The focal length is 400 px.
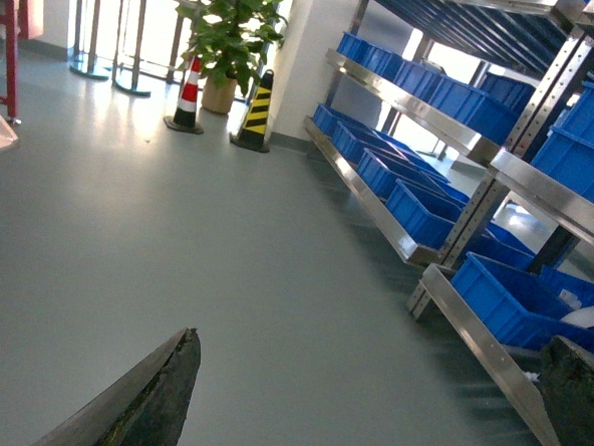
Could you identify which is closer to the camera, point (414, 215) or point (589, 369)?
point (589, 369)

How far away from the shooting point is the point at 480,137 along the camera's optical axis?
1624 millimetres

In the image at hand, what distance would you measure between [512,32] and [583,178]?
107.7 cm

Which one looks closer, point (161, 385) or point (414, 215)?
point (161, 385)

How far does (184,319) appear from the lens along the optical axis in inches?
60.24

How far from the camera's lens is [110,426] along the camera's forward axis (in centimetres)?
6.7

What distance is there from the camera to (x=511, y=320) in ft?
4.55

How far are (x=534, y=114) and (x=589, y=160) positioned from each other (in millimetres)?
385

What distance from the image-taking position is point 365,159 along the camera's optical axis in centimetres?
251.0

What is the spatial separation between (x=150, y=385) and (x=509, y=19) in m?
2.23

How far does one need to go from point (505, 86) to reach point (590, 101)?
1055mm

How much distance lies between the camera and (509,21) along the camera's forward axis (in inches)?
72.41

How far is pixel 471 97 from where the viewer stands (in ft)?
5.69

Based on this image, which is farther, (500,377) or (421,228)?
(421,228)

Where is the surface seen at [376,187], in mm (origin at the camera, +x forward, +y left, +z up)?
(2326, -466, 207)

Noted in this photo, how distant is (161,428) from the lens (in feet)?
0.27

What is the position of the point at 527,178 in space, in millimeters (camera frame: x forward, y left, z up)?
(1395, -817, 159)

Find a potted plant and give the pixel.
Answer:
(234, 34)
